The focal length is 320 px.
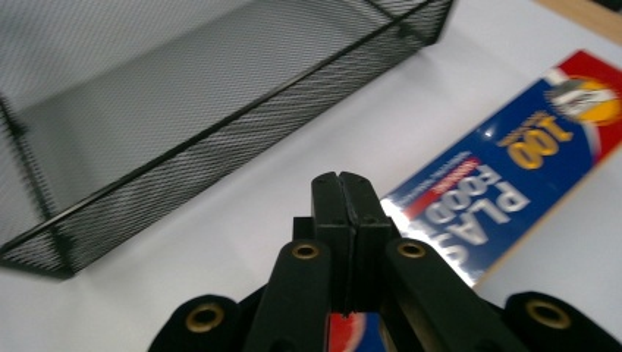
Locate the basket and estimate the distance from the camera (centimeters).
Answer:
(182, 94), 25.1 centimeters

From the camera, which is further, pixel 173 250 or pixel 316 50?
pixel 316 50

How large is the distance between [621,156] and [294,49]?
0.250 metres

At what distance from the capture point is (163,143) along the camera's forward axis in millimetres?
230

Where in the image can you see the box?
(514, 176)

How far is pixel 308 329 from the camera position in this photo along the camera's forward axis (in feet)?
0.164

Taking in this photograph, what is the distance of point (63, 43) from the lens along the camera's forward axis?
0.285 m

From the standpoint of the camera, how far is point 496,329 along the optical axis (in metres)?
0.049

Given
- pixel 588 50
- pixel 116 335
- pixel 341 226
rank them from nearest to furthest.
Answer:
pixel 341 226 < pixel 116 335 < pixel 588 50

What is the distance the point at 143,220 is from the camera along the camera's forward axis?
185 mm

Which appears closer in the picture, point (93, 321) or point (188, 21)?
point (93, 321)

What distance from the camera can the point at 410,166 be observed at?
0.708ft

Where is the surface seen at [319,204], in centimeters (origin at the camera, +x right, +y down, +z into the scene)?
(0.2, 0.8, 8.8)

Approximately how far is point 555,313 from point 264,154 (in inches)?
7.37

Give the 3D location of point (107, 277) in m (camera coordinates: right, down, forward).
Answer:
(-0.119, 0.060, 0.186)

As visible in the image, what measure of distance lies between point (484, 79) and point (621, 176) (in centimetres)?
10.9

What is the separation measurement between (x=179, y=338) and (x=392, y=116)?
0.213 m

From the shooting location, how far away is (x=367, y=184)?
0.101 m

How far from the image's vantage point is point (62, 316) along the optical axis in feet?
0.579
